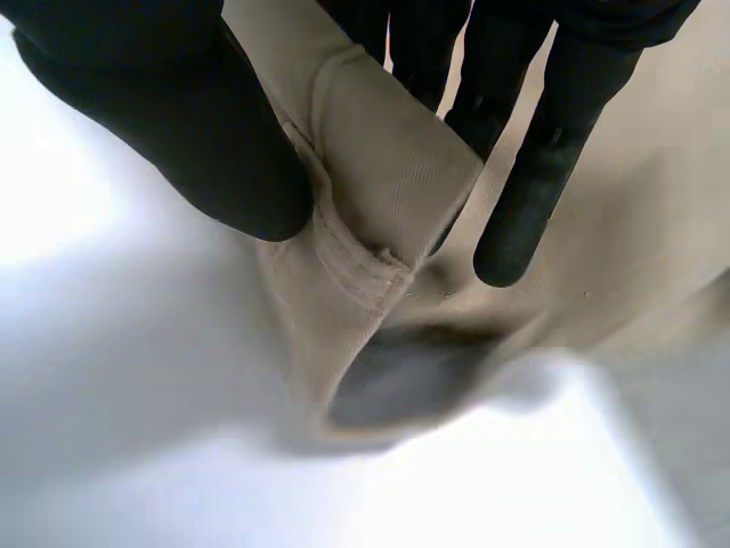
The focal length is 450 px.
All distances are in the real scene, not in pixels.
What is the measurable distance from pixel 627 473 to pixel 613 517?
11.2cm

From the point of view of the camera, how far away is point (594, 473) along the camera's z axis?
40.5cm

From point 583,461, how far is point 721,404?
0.589 feet

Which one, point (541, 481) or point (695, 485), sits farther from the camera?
point (695, 485)

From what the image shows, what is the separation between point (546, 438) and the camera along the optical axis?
361 mm

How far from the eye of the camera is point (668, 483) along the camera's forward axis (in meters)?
0.478

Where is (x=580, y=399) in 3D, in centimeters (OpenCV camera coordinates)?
(23.4, 13.8, 47.8)

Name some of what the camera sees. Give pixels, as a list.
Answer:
- folded hem (375,195)

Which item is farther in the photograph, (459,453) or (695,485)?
(695,485)

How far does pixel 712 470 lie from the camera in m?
0.456

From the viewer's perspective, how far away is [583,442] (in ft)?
1.383

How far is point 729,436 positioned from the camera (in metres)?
0.448

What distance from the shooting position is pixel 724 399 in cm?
44.9

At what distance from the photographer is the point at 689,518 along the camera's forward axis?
1.534 ft

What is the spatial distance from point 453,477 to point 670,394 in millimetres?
360

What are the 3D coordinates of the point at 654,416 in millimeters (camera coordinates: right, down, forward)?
(320, 159, 486)

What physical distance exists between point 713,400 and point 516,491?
30.9 centimetres
